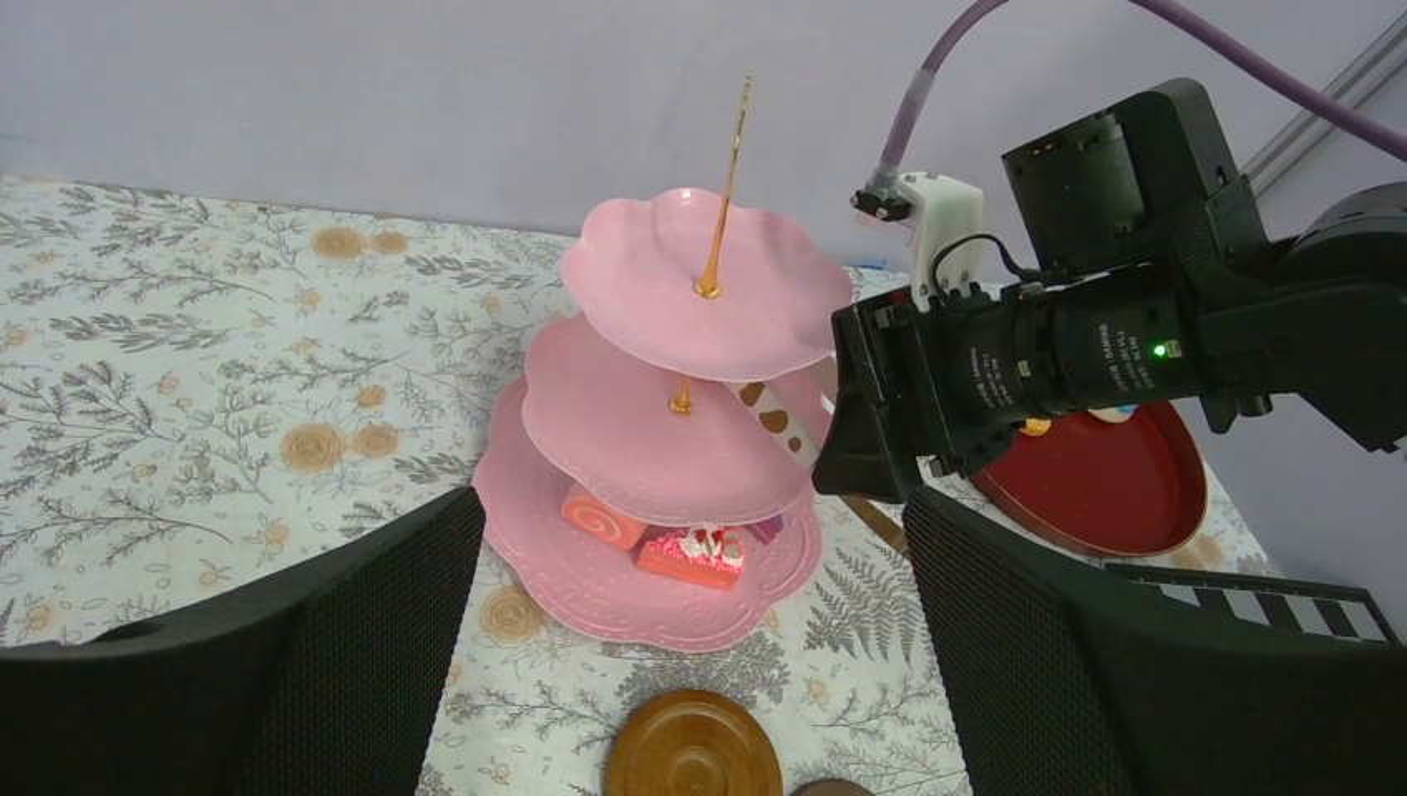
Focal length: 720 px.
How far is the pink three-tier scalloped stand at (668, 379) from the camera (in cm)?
44.9
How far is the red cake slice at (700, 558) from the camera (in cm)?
48.7
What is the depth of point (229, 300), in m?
0.54
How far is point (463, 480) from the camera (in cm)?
50.6
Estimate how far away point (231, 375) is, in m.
0.50
